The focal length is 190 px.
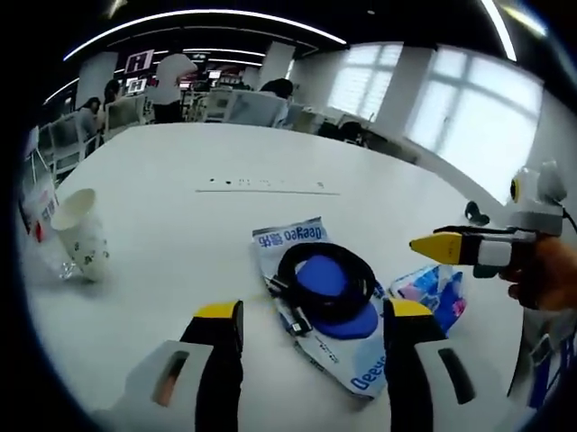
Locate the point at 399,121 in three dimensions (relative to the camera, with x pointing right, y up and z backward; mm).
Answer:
(1370, 1508, -2327)

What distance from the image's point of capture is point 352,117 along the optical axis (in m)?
2.610

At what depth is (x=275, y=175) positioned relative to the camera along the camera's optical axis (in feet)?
1.294

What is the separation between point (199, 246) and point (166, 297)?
0.077 meters

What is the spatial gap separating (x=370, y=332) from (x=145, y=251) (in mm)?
263

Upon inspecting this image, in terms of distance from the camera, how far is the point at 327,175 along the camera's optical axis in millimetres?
476

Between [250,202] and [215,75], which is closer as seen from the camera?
[250,202]

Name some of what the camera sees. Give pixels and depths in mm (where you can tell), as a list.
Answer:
- paper cup (80, 233)
- coiled black cable (326, 281)
- white table (180, 216): 222 mm

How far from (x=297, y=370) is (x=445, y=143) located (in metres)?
2.628

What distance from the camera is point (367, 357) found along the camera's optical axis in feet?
0.455

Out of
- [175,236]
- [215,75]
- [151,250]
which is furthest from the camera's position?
[215,75]

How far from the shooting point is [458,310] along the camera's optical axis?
20.7cm

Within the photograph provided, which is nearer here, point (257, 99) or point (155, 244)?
point (155, 244)

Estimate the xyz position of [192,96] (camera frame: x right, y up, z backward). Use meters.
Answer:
(-1.925, 2.090, -2.233)

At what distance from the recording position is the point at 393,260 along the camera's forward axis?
27.8 cm

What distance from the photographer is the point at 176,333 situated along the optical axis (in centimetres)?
11.3

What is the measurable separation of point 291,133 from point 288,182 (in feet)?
1.703

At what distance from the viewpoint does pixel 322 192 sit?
1.294 feet
